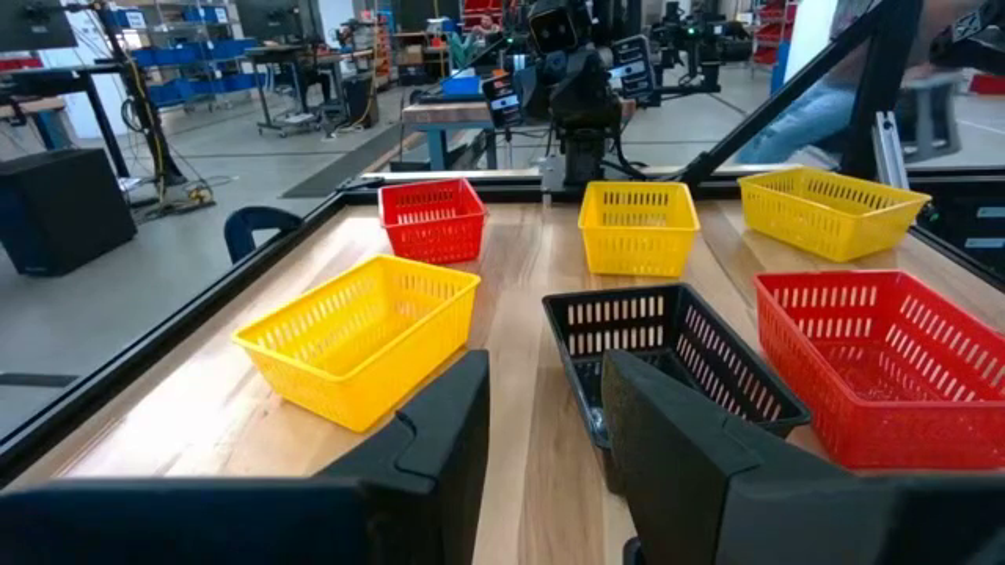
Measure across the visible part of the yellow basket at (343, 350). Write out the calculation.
True span ~ 16.1 cm
Opposite edges: (281, 396), (443, 268)
Span in the image = sqrt((443 - 281)**2 + (396 - 268)**2) = 206 px
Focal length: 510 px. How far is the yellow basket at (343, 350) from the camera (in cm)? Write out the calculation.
Depth = focal length * true span / span in the image = 510 * 16.1 / 206 = 39.9 cm
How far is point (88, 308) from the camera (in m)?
2.408
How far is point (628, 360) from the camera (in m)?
0.100
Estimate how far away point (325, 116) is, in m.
4.685
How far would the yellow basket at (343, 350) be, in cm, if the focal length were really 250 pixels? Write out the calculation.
Depth = focal length * true span / span in the image = 250 * 16.1 / 206 = 19.5 cm
